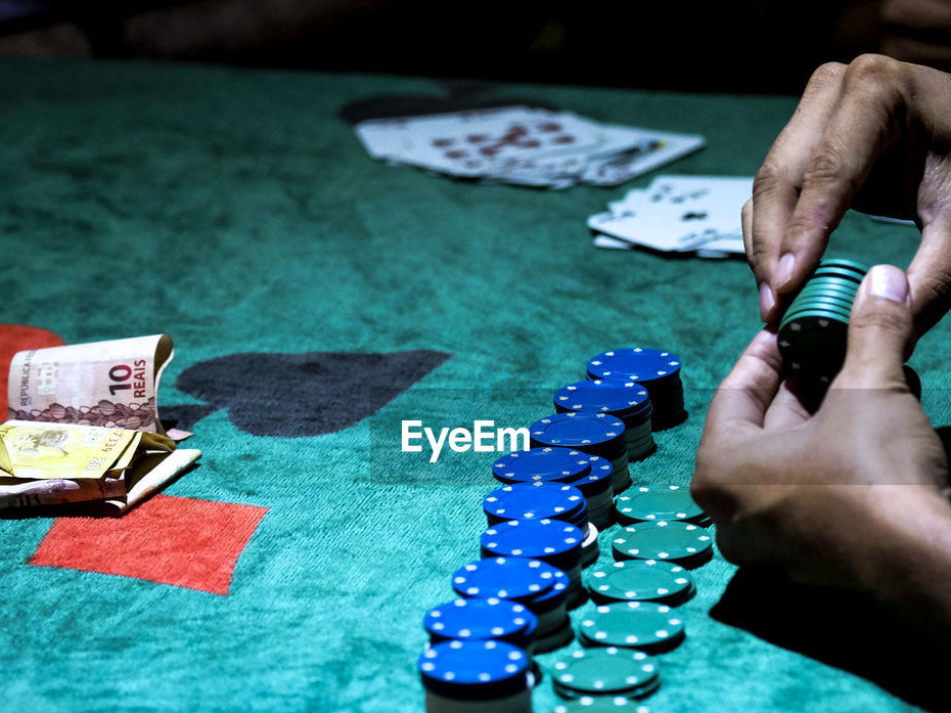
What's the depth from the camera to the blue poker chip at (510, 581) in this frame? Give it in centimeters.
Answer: Around 64.5 cm.
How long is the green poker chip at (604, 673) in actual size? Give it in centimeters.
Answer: 3.6 cm or so.
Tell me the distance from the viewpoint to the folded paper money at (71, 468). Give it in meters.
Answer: Roughly 0.746 m from the viewpoint.
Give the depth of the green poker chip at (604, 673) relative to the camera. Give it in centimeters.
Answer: The green poker chip at (604, 673) sits about 61.5 cm away.
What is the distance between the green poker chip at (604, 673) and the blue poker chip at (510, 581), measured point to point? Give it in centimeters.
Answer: I'd say 5.3 cm.
